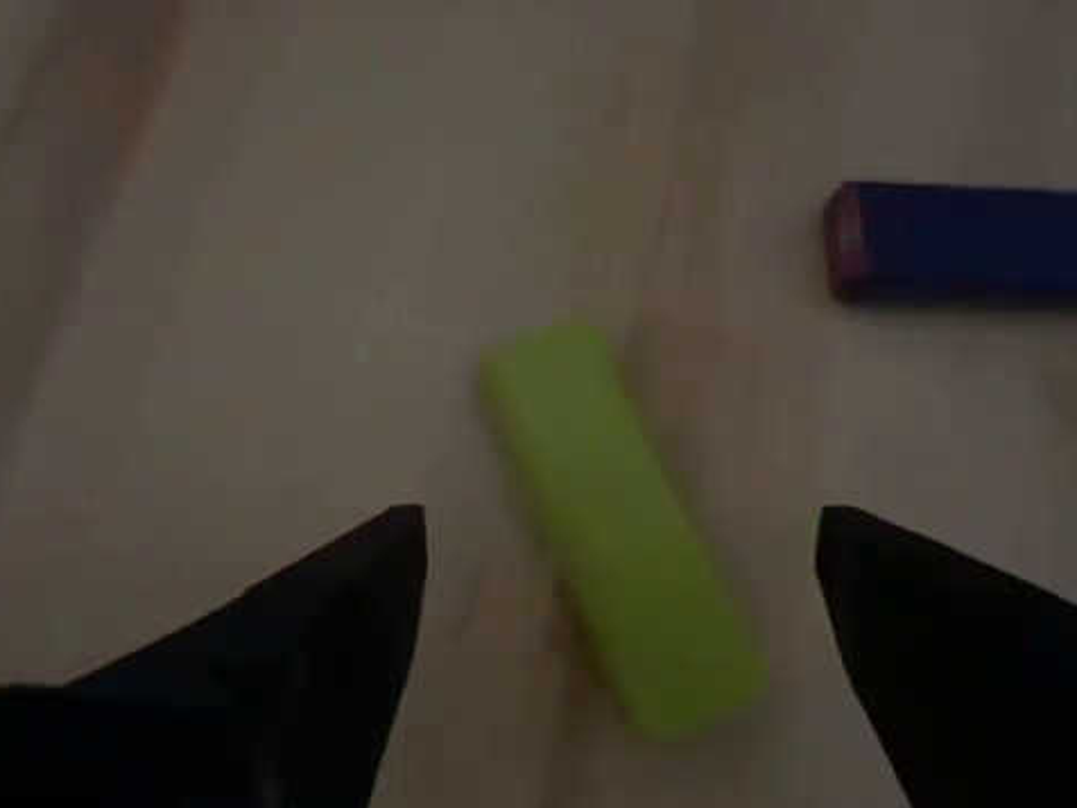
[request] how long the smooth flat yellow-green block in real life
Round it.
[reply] It measures roughly 8 cm.
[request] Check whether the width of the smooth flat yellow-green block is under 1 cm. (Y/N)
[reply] N.
